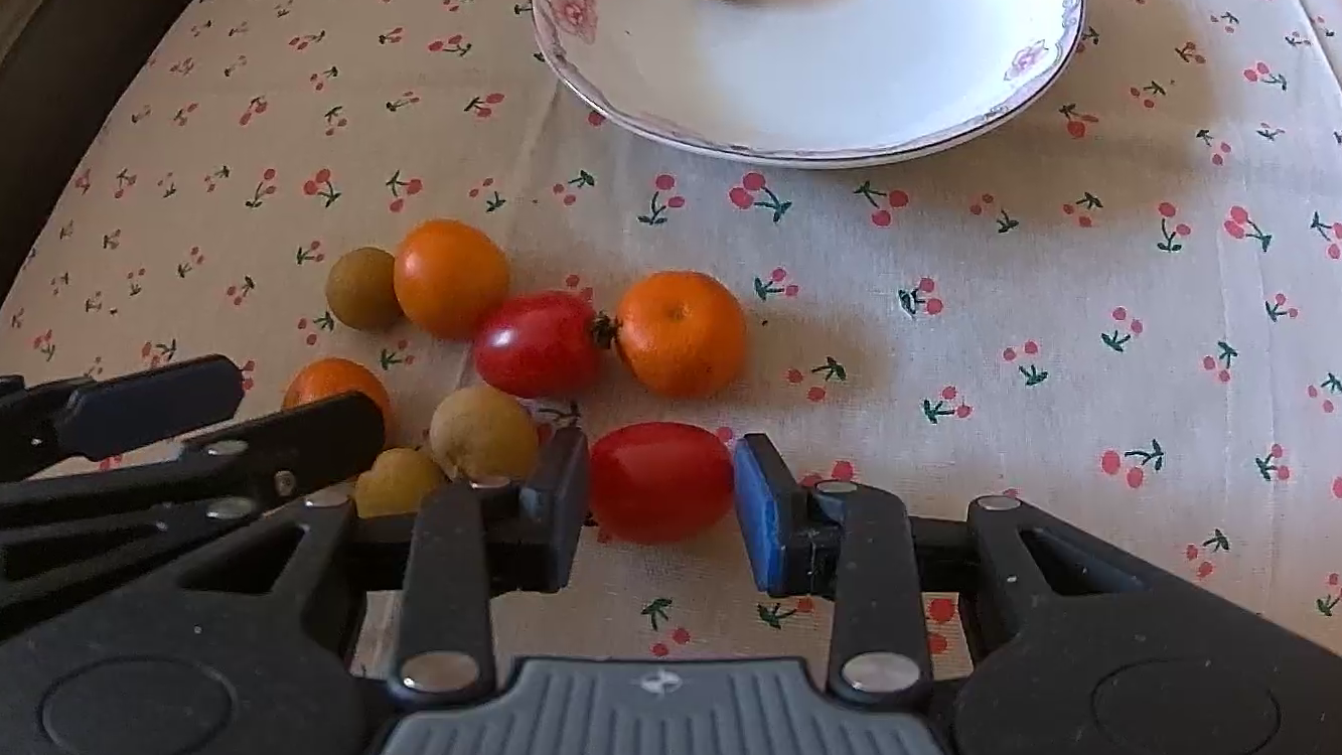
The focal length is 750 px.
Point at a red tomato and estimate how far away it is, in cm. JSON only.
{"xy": [660, 478], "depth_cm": 13.6}
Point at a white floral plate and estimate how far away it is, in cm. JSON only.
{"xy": [890, 41], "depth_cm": 24.0}
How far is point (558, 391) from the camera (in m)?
0.195
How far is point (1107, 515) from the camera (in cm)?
16.1
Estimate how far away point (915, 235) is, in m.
0.208
